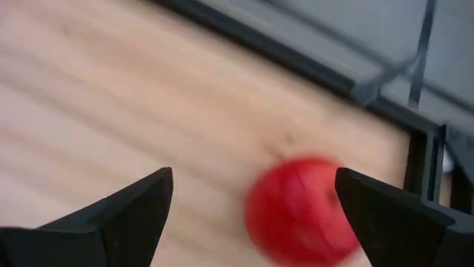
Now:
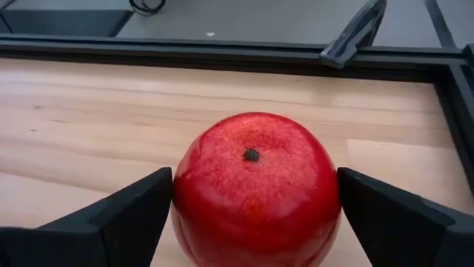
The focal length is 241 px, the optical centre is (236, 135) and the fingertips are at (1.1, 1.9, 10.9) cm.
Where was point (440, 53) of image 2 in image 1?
[426, 123]
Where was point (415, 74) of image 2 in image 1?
[403, 127]
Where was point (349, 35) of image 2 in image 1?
[376, 85]
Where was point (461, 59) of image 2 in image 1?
[435, 134]
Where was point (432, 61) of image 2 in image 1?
[419, 126]
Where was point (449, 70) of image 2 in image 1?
[425, 138]
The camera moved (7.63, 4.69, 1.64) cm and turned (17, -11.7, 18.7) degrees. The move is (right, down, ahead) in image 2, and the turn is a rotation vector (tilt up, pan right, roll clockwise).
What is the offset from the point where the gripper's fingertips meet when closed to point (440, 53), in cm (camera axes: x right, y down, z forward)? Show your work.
Same point in image 1: (426, 123)
Lens distortion: small
With the camera's turn undone = (426, 123) rotated by (-17, 11.7, -18.7) degrees = (513, 117)
Parallax in x = 513 - 440 = 73 px
Pixels from centre = 513 - 236 = 277 px
Depth = (focal length * move right - pixels from centre * move ahead) / parallax = (241 * 7.63 - 277 * 1.64) / 73 = (1838.83 - 454.28) / 73 = 1384.55 / 73 = 19.0 cm
Right of the camera ~ 16.3 cm
Down from the camera ~ -6.5 cm
Offset = (right, down, depth) - fingertips = (16.3, -6.5, 19.0) - (1.1, 1.9, 10.9) = (15.2, -8.4, 8.1) cm
If I closed now, would that point be between the fingertips? no
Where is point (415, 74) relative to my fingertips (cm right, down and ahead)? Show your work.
Same point in image 1: (403, 127)
Lens distortion: small
With the camera's turn undone = (403, 127) rotated by (-17, 11.7, -18.7) degrees = (486, 131)
Parallax in x = 486 - 415 = 71 px
Pixels from centre = 486 - 236 = 250 px
Depth = (focal length * move right - pixels from centre * move ahead) / parallax = (241 * 7.63 - 250 * 1.64) / 71 = (1838.83 - 410) / 71 = 1428.83 / 71 = 20.1 cm
Right of the camera ~ 15.2 cm
Down from the camera ~ -5.1 cm
Offset = (right, down, depth) - fingertips = (15.2, -5.1, 20.1) - (1.1, 1.9, 10.9) = (14.1, -7.0, 9.2) cm
If I closed now, would that point be between the fingertips? no
